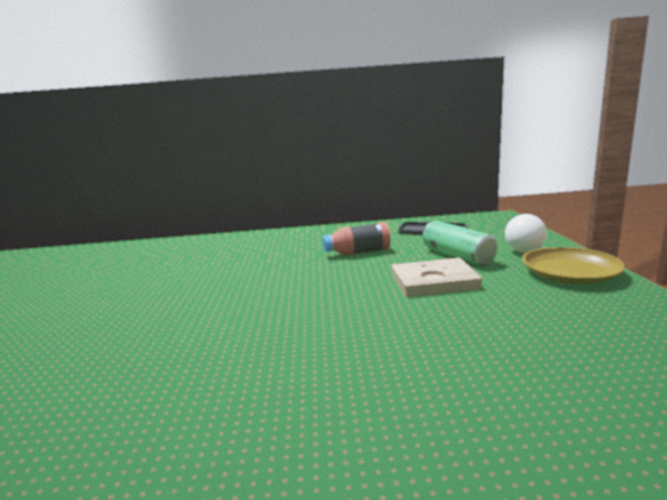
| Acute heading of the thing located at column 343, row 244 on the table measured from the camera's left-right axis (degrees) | 14 |
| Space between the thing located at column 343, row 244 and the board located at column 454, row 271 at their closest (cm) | 10.9 |
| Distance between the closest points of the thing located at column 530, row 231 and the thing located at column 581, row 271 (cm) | 1.3 |
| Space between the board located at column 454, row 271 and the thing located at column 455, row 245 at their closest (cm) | 1.4 |
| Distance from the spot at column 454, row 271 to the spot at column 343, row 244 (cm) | 21.9 |
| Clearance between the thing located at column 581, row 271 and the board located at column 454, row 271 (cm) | 8.2 |
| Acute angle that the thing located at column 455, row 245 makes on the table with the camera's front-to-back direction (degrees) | 28 |
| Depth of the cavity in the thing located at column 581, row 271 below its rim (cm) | 1.5 |
